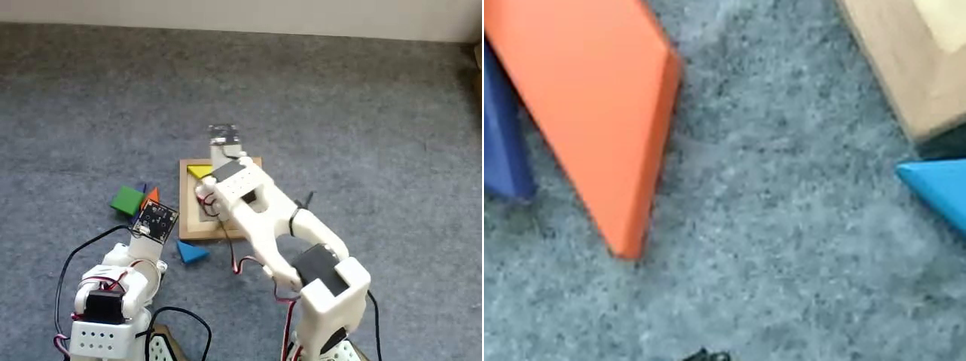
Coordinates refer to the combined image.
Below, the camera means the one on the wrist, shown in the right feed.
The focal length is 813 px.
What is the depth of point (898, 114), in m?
0.12
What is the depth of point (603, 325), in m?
0.13
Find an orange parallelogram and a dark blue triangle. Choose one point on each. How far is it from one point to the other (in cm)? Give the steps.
Orange parallelogram: at (577, 40), depth ≈ 12.9 cm
Dark blue triangle: at (486, 132), depth ≈ 13.2 cm
Gap in the image plane ≈ 2.1 cm
Depth gap = 13.2 − 12.9 = 0.3 cm
Total distance = √(gap in the image plane² + depth gap²) = √(2.1² + 0.3²) = 2.1 cm
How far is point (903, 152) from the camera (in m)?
0.13
